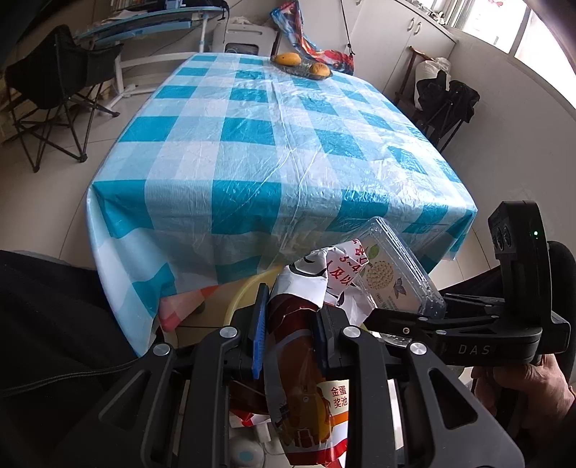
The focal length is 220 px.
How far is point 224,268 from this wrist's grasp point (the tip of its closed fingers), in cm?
13.3

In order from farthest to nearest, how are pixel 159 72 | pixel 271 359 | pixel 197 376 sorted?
pixel 159 72 → pixel 271 359 → pixel 197 376

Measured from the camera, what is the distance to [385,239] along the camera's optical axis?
0.162 m

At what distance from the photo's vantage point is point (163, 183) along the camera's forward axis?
0.145 metres

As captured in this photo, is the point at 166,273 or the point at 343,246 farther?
the point at 166,273

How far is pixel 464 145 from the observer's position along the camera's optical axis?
0.955 m

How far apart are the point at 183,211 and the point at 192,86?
0.233 m

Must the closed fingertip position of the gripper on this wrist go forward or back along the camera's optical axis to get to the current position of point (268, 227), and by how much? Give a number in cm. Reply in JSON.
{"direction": "forward", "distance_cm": 6.0}

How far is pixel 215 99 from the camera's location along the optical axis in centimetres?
24.0

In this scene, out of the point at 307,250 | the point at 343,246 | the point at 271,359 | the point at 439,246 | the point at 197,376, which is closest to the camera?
the point at 197,376

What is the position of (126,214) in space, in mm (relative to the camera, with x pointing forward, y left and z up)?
(149, 133, 17)

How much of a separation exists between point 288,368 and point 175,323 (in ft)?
0.954

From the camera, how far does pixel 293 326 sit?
0.087 m

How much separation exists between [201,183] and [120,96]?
4.920 feet

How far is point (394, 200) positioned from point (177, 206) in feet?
0.636

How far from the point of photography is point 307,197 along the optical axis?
0.573 ft

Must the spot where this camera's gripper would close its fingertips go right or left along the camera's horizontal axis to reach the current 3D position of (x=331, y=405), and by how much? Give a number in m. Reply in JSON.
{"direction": "right", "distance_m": 0.018}

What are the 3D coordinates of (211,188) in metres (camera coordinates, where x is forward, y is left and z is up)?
(0.155, 0.055, 0.033)

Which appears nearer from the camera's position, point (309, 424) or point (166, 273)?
point (309, 424)

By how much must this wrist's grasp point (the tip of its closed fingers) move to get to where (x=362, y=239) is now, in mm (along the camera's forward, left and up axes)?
(41, -61, 31)

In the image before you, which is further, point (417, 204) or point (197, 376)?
point (417, 204)

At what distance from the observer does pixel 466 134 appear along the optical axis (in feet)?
3.015

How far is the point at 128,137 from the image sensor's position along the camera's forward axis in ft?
0.540

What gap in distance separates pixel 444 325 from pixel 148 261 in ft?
0.820

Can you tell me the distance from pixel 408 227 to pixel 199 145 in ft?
0.781

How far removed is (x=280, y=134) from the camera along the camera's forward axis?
0.216m

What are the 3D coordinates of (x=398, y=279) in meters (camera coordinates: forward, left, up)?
(0.147, -0.082, -0.033)
